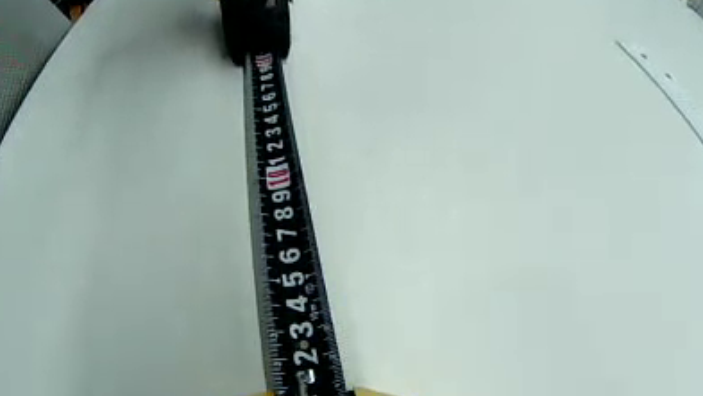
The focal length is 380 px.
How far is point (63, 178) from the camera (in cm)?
20.0
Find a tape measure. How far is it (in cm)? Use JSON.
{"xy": [299, 341], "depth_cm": 12.4}
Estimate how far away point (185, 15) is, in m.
0.303
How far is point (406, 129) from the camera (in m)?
0.199
